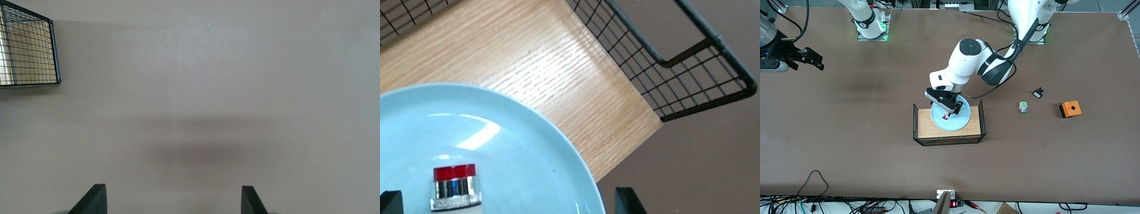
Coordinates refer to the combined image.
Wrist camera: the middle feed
would 0.02m of forward travel leave the gripper short of the plate seen at (550, 207)
Answer yes or no.

Yes

Does reaching the plate seen at (550, 207) mean moving the hand left or right? Tell me briefly.

Right, that's it.

To center the gripper on the button seen at (454, 193), go left or right? Answer in a sentence.

The answer is left.

Looking at this wrist-camera photo, should the end effector go up or down to be pointed right at the plate seen at (550, 207)? Tell me briefly.

Down, toward the plate seen at (550, 207).

how far ahead of the gripper tips is the button seen at (454, 193) along its axis
Measure in m. Answer in a sentence.

It's 0.025m.

